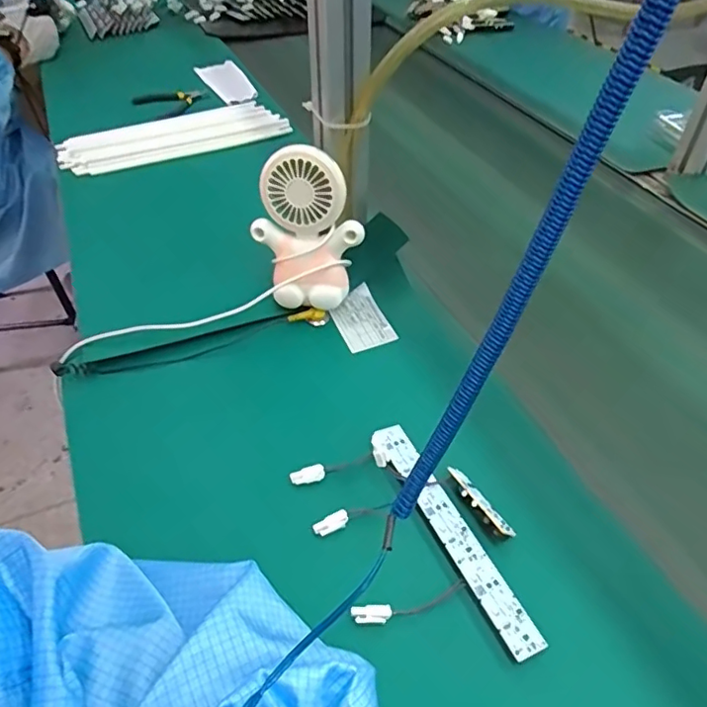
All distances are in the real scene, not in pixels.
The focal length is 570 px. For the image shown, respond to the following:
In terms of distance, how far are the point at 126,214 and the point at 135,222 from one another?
23mm

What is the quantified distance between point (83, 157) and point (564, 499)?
2.653 feet

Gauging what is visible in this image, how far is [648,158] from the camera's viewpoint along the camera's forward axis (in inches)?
35.27

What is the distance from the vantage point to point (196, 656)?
0.306 meters

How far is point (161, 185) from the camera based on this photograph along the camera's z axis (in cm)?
90.3

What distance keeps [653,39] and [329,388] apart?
444mm

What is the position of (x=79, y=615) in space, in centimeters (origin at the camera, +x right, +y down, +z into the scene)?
(-15.7, 15.0, 33.0)

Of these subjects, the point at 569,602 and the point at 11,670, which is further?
the point at 569,602

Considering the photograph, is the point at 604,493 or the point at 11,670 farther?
the point at 604,493

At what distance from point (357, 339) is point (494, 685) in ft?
1.070

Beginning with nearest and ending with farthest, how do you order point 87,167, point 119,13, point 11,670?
point 11,670
point 87,167
point 119,13

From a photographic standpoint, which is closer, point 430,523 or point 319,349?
point 430,523

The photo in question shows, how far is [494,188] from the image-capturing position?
92.2cm

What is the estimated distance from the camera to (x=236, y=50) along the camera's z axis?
1.308m

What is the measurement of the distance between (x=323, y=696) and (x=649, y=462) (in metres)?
0.344

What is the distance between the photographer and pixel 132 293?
1.080 meters

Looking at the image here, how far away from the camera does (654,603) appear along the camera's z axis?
461 millimetres

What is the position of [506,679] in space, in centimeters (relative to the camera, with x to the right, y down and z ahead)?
(12.6, 26.8, 47.2)

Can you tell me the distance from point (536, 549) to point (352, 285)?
0.313m

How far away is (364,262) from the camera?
0.604 metres

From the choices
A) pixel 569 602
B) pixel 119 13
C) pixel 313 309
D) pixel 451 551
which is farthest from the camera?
pixel 119 13

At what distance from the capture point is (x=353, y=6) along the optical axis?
0.459m

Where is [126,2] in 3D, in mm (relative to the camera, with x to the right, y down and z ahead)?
(-541, -835, 1360)
